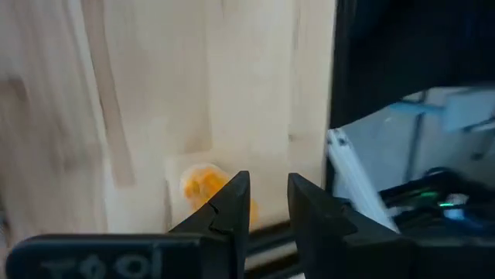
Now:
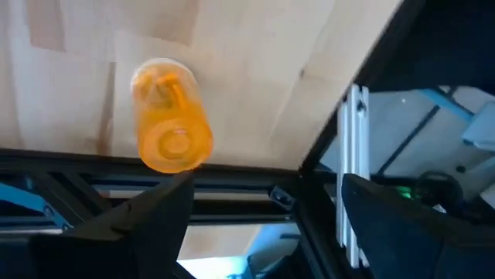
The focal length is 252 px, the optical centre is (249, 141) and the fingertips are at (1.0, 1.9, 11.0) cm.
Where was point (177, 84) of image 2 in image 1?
[212, 178]
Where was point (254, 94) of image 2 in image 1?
[263, 165]
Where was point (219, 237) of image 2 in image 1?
out of view
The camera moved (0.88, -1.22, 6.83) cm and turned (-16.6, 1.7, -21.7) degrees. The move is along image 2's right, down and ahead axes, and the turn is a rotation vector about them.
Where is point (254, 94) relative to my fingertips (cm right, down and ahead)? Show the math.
Match in image 1: (263, 165)
Lens distortion: small
With the camera's turn undone = (263, 165) rotated by (16.6, -1.7, 21.7) degrees = (260, 95)
Shift in x = 260 - 254 = 6 px, too small to triangulate
Depth by eye ≈ 21.0 cm
Right of the camera = (x - centre x) * depth / focal length = (254 - 249) * 21.0 / 252 = 0.4 cm
Down from the camera = (y - centre y) * depth / focal length = (94 - 141) * 21.0 / 252 = -3.9 cm
From the fingertips = (right, down, depth) - fingertips = (0.4, -3.9, 21.0) - (1.0, 1.9, 11.0) = (-0.6, -5.8, 10.0) cm
If I closed now, would that point be between the fingertips? no
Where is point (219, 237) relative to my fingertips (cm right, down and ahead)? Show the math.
Match in image 1: out of view, so can't triangulate
Depth by eye ≈ 31.4 cm
Right of the camera = (x - centre x) * depth / focal length = (219 - 249) * 31.4 / 252 = -3.7 cm
Down from the camera = (y - centre y) * depth / focal length = (237 - 141) * 31.4 / 252 = 12.0 cm
From the fingertips = (right, down, depth) - fingertips = (-3.7, 12.0, 31.4) - (1.0, 1.9, 11.0) = (-4.7, 10.1, 20.4) cm
If I closed now, would that point be between the fingertips? no
